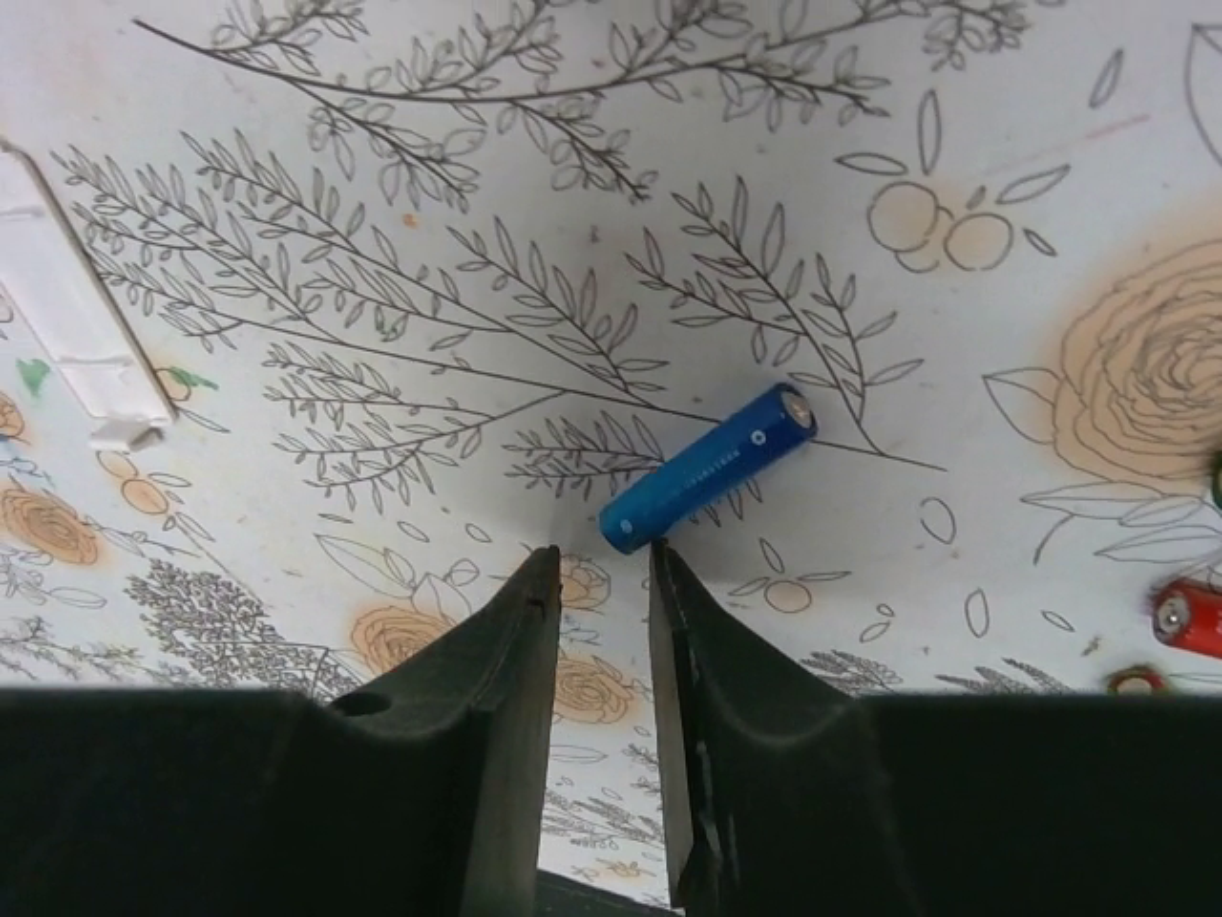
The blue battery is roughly 1.0 cm across.
